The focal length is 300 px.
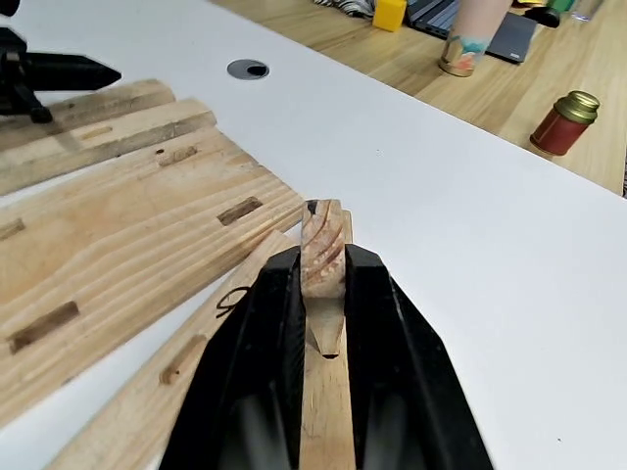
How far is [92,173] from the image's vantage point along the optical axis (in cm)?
26.4

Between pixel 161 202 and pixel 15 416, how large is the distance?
0.538ft

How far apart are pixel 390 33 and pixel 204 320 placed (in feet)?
2.201

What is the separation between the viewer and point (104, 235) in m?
0.226

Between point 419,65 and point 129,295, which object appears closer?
point 129,295

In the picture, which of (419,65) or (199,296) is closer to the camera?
(199,296)

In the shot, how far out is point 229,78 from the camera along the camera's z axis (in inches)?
16.82

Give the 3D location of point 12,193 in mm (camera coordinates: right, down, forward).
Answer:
(-268, -44, 255)

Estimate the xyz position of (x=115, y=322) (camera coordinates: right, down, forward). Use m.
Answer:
(-0.131, 0.050, 0.189)

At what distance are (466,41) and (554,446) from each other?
54.1 centimetres

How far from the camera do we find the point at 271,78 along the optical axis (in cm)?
43.9

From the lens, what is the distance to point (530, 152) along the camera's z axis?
0.397m

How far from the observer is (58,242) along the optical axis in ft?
0.716

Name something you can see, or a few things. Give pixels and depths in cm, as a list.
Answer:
- cup (461, 50): 48.4 cm
- red can (559, 121): 39.0 cm

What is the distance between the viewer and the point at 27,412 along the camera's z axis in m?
0.168

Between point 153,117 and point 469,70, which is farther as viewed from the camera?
point 469,70

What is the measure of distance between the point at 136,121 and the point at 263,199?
167 mm

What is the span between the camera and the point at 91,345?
182 millimetres
